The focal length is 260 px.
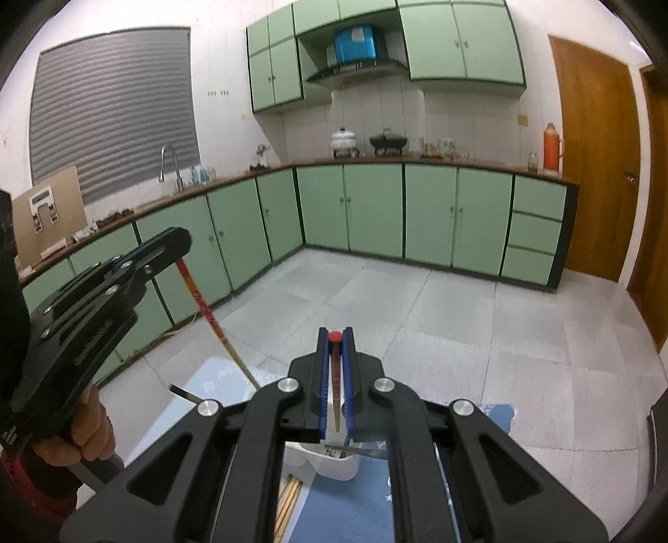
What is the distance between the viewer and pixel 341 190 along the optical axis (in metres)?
1.89

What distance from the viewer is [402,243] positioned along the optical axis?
1830 mm

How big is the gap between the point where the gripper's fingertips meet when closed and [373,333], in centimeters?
121.0

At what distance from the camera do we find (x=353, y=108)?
6.595 ft

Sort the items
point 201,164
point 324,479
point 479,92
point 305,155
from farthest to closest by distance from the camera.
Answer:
point 305,155
point 201,164
point 479,92
point 324,479

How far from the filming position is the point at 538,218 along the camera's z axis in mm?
1182

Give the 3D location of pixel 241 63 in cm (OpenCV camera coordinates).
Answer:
(-91.0, -205.3, 175.2)

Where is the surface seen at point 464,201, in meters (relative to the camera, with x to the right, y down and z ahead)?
(0.819, -0.456, 1.433)

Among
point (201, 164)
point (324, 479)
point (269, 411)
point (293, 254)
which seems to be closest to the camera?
point (269, 411)

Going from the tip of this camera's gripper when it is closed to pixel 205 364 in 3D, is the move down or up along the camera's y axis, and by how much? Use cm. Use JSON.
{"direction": "down", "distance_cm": 16.7}

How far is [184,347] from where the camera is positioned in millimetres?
1281

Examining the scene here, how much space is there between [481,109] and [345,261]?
1700 millimetres

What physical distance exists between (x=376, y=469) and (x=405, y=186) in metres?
1.64

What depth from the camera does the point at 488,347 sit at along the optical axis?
1.07 m

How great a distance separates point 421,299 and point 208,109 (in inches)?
89.50

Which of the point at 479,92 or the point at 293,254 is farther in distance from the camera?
the point at 293,254

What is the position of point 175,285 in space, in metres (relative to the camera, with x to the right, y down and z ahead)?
(-0.966, 0.075, 1.339)

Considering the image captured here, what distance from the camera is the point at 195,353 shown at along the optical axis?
1.23m

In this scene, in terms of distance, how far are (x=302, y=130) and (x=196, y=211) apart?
5.313 ft

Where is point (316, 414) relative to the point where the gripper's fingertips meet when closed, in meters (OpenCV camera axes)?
(-0.007, 0.006, -0.061)

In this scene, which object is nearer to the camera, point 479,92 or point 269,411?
point 269,411

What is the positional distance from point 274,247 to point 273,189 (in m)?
0.46

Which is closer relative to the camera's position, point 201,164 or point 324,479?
point 324,479

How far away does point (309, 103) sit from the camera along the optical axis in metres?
2.03

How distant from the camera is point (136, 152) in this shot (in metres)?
1.30

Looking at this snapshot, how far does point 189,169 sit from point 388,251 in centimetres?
174.7

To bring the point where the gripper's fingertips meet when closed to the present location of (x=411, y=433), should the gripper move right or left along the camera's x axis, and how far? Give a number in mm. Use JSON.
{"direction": "right", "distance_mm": 19}
